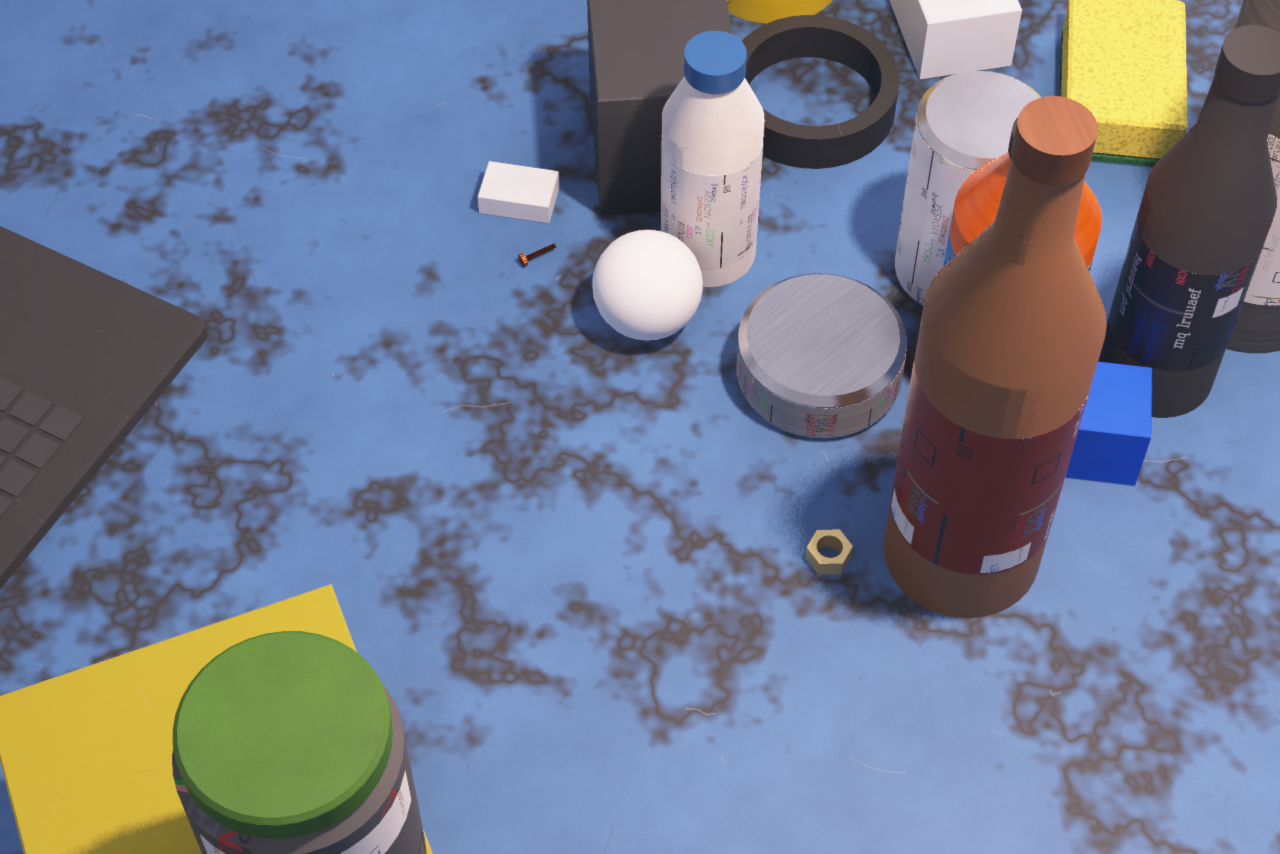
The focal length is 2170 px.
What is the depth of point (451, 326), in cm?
113.8
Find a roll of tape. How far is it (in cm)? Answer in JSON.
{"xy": [839, 49], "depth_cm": 123.9}
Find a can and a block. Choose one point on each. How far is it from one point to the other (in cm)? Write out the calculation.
Can: at (821, 355), depth ~ 108.3 cm
Block: at (1114, 426), depth ~ 104.9 cm
Gap in the image plane ~ 14.3 cm
Depth gap = 108.3 - 104.9 = 3.4 cm
Distance = sqrt(gap in the image plane**2 + depth gap**2) = sqrt(14.3**2 + 3.4**2) = 14.7 cm
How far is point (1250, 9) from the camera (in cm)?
98.2
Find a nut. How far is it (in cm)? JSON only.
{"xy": [829, 541], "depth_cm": 105.6}
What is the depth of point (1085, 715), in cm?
100.7
